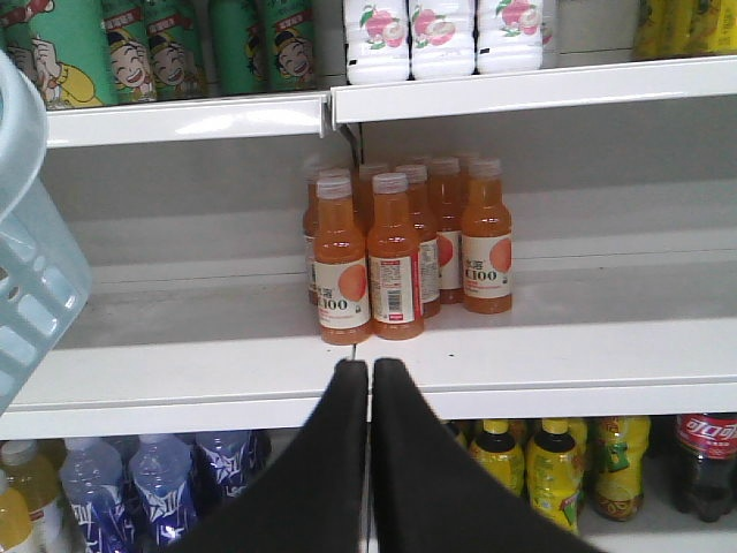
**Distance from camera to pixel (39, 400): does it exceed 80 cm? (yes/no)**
no

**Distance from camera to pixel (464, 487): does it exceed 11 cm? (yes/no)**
no

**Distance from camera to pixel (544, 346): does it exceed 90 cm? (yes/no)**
no

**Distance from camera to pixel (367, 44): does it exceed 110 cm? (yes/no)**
no

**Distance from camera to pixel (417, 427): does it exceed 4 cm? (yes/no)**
yes

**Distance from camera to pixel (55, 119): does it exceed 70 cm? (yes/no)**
no

